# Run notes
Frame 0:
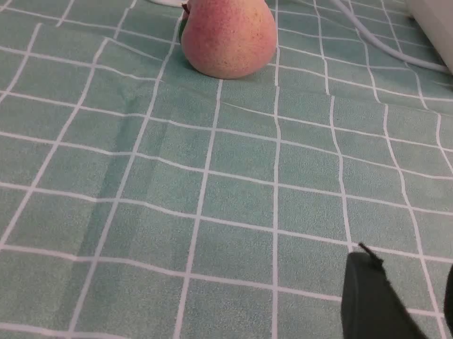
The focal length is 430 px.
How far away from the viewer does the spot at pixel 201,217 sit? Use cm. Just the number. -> 24.5
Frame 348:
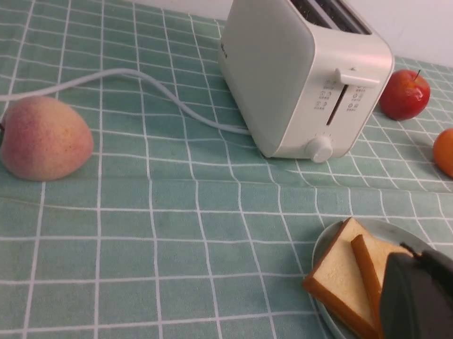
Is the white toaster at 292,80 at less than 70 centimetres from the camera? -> yes
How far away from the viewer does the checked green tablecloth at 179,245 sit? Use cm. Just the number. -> 39.7
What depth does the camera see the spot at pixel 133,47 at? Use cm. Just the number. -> 61.8
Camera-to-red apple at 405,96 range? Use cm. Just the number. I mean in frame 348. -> 65.7
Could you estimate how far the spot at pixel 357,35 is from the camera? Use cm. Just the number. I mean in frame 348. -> 45.1
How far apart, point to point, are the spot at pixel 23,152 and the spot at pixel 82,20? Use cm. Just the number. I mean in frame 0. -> 15.5
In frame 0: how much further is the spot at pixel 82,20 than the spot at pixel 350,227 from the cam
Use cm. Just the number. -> 8.2
